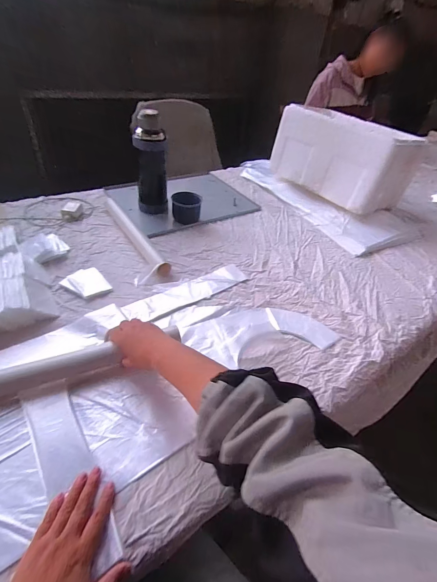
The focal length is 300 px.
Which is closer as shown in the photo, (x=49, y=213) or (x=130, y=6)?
(x=49, y=213)

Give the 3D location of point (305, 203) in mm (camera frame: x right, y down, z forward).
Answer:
(299, -302, 1029)

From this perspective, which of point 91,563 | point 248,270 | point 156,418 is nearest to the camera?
point 91,563

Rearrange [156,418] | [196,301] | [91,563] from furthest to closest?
[196,301] > [156,418] > [91,563]

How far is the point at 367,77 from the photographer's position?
1.512 meters

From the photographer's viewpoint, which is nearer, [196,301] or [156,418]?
[156,418]

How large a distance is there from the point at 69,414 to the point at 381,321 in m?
0.636

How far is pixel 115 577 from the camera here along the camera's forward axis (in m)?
0.323

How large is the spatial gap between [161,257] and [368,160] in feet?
2.232

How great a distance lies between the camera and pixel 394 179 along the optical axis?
958 mm

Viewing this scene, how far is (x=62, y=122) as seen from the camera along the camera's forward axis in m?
1.365

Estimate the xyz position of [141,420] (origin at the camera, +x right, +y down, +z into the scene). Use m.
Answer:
(-0.117, 0.197, 0.453)

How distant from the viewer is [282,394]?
0.961 feet

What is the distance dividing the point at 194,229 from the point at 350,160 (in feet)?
1.742

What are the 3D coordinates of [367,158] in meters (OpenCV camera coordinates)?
(0.444, -0.396, 0.888)

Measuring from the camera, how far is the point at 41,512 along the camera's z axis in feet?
1.184

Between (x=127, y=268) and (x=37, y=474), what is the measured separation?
17.27 inches

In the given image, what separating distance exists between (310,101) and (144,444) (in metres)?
1.744

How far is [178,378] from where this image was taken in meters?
0.400

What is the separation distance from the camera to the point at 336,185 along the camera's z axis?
0.983 m

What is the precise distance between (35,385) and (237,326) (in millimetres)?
358

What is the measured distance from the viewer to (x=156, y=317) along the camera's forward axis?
59.6 cm

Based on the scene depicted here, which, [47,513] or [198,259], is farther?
[198,259]
